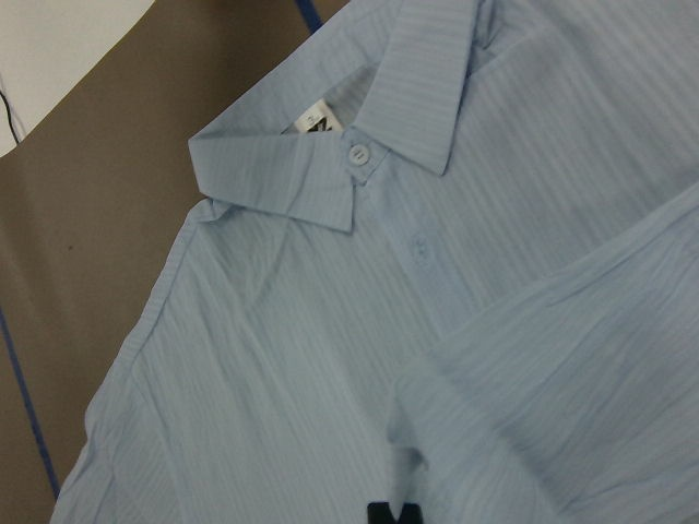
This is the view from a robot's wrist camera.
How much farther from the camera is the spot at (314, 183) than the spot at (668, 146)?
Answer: 8.5 centimeters farther.
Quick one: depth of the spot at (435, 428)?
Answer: 21.9 centimeters.
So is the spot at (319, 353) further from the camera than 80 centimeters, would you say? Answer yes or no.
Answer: no
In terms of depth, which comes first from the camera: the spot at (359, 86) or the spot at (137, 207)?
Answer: The spot at (359, 86) sits closer.
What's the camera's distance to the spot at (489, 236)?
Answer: Depth: 27.3 centimeters.
